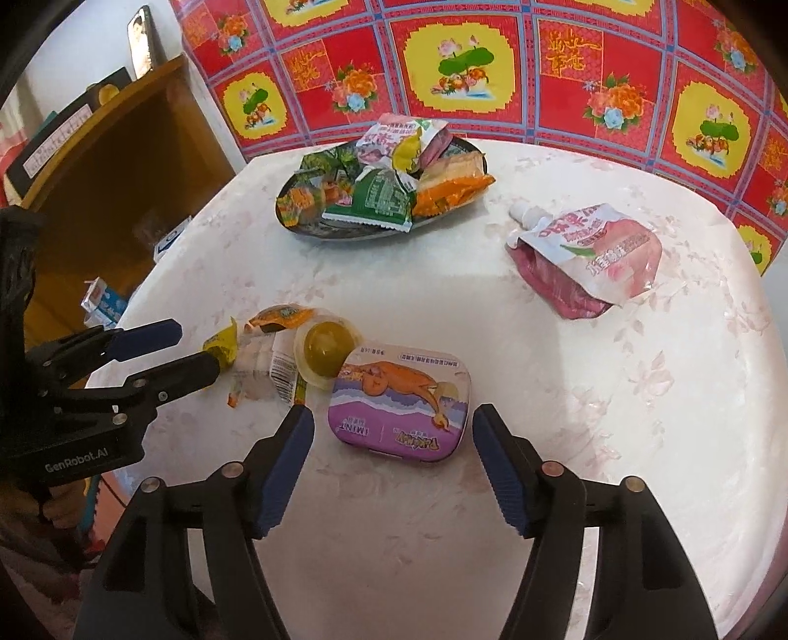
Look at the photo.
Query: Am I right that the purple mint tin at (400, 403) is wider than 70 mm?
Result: No.
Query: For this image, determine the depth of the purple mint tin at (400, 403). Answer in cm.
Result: 11.7
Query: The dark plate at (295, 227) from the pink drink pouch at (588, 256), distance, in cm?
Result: 18.2
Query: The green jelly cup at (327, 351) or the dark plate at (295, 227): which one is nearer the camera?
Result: green jelly cup
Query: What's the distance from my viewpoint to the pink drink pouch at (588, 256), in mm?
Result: 118
